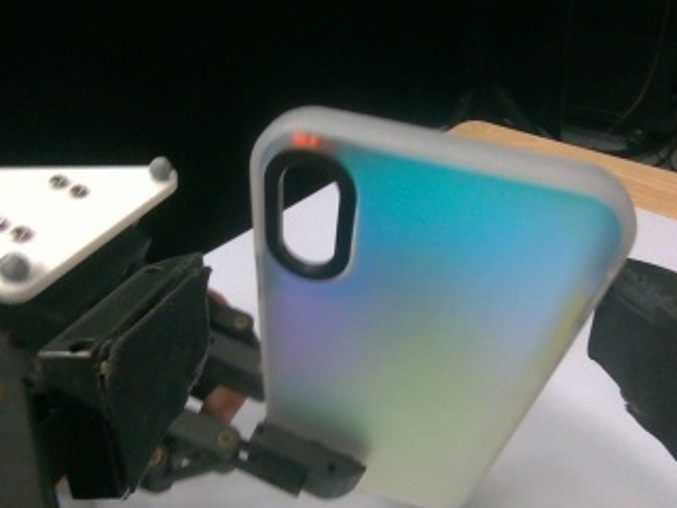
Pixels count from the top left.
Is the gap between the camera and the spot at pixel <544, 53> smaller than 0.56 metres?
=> Nope.
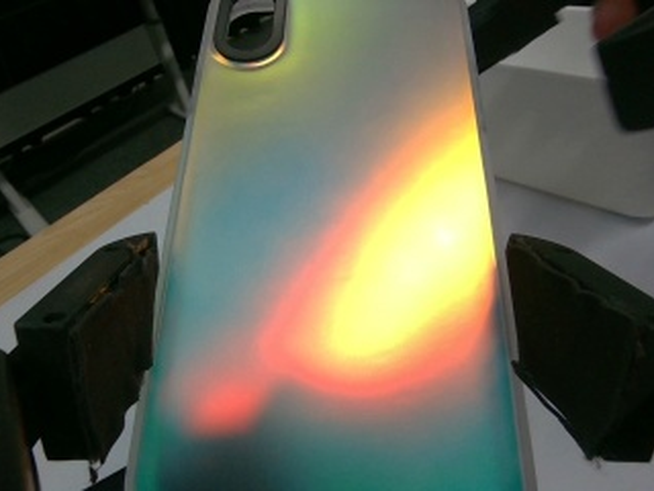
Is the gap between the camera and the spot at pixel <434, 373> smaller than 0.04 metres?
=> Nope.
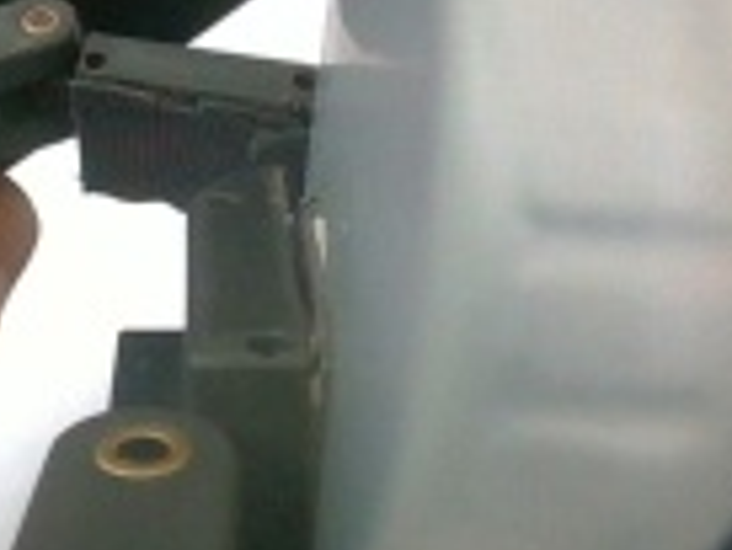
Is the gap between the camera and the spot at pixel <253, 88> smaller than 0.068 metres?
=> Nope.
